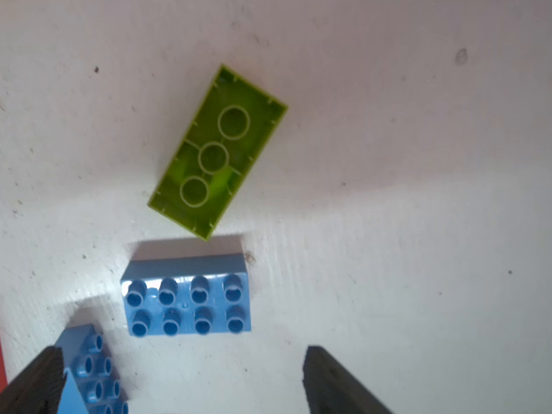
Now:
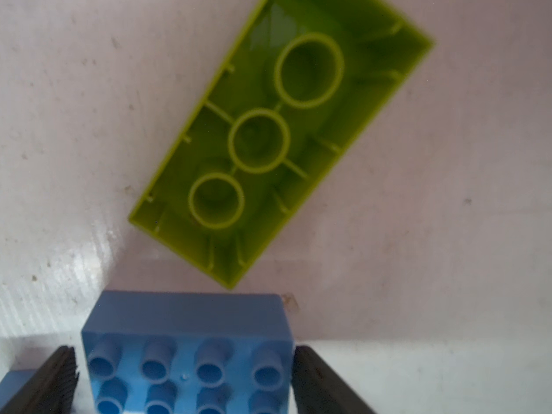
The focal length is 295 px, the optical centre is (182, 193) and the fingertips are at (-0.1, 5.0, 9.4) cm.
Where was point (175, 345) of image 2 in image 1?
[177, 284]
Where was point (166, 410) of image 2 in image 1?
[175, 325]
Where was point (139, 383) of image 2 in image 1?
[157, 312]
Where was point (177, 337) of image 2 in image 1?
[179, 279]
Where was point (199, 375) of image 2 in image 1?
[193, 298]
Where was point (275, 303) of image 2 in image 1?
[239, 257]
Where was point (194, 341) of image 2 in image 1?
[189, 280]
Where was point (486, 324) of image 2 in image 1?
[371, 260]
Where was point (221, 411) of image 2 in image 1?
[209, 322]
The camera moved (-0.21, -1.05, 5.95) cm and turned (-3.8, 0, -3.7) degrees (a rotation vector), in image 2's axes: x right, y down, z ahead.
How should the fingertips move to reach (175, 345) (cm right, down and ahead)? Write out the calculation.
In image 1: (177, 284)
Lens distortion: small
Corrected for the turn = (177, 284) rotated by (3.8, 0, 3.7) degrees = (172, 262)
Disparity in y = 262 - 345 = -83 px
Pixels from centre = 262 - 193 = 69 px
Depth = (focal length * move down - pixels from centre * move ahead) / disparity = (295 * (-1.05) - 69 * 5.95) / (-83) = (-309.75 - 410.55) / (-83) = -720.3 / (-83) = 8.7 cm
Right of the camera ~ -0.2 cm
Down from the camera ~ 4.2 cm
From the fingertips = (right, down, depth) - fingertips = (-0.2, 4.2, 8.7) - (-0.1, 5.0, 9.4) = (-0.1, -0.8, -0.7) cm
Between the fingers? maybe
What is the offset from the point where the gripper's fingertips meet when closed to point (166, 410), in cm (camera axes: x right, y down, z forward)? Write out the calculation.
In image 1: (175, 325)
Lens distortion: small
Corrected for the turn = (175, 325) rotated by (3.8, 0, 3.7) degrees = (168, 301)
Disparity in y = 301 - 410 = -109 px
Pixels from centre = 301 - 193 = 108 px
Depth = (focal length * move down - pixels from centre * move ahead) / disparity = (295 * (-1.05) - 108 * 5.95) / (-109) = (-309.75 - 642.6) / (-109) = -952.35 / (-109) = 8.7 cm
Right of the camera ~ -0.4 cm
Down from the camera ~ 6.0 cm
From the fingertips = (right, down, depth) - fingertips = (-0.4, 6.0, 8.7) - (-0.1, 5.0, 9.4) = (-0.3, 1.0, -0.7) cm
Between the fingers? yes
